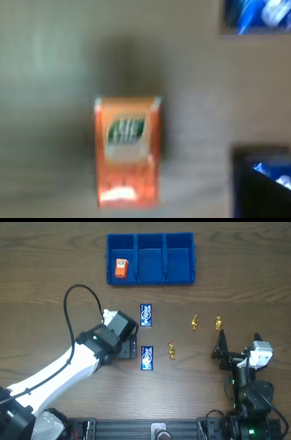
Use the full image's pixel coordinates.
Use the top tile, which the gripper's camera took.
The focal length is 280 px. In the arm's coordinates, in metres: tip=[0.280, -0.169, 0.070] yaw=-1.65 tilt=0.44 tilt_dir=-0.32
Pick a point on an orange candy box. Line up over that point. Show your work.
Orange candy box: at (127, 152)
Going straight down, the gripper lands at: (100, 141)
Gap right in the image ≈ 0.016 m
Gap up in the image ≈ -0.006 m
Image right, in the arm's axes = (cos(yaw), sin(yaw)) = (cos(-1.65), sin(-1.65)) = (-0.079, -0.997)
Image up, in the arm's axes = (-sin(yaw), cos(yaw)) = (0.997, -0.079)
Move = gap right × image right + gap up × image up = 0.016 × (-0.079, -0.997) + (-0.006) × (0.997, -0.079) = (-0.007, -0.015) m
Target = tip + move = (0.280, -0.169) + (-0.007, -0.015) = (0.273, -0.184) m
Distance to move = √((-0.007)² + (-0.015)²) = 0.017 m
Lined up before the move (within 0.02 m)? 0.017 < 0.02, so yes
